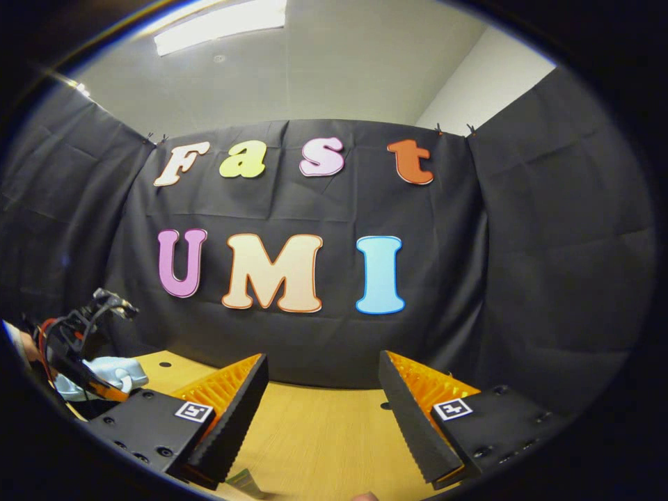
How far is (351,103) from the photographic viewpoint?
55.4 cm

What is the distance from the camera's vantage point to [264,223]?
0.203 metres

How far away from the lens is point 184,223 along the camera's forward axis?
202 mm

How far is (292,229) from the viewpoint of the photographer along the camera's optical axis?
0.203m

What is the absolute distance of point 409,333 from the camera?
187mm

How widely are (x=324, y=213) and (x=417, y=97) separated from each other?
622mm

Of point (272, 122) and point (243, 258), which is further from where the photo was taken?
point (272, 122)

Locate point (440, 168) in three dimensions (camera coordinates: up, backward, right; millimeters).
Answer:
(113, -230, 129)

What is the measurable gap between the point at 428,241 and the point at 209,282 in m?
0.218

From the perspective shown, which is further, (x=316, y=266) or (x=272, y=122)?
(x=272, y=122)

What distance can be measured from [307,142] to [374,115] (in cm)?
54.4

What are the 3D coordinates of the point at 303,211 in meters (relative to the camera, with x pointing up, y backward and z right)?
(0.042, -0.209, -0.029)

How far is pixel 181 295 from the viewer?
18.4 centimetres

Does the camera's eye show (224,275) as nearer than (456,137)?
Yes

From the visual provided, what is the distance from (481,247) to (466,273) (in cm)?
4.0

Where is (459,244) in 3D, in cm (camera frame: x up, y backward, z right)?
(0.8, -20.7, 13.1)

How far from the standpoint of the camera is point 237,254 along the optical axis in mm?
194

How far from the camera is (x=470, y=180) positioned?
228 mm

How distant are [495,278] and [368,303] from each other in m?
0.146

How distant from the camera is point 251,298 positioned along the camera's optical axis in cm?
18.4

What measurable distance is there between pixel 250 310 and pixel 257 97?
0.714 m
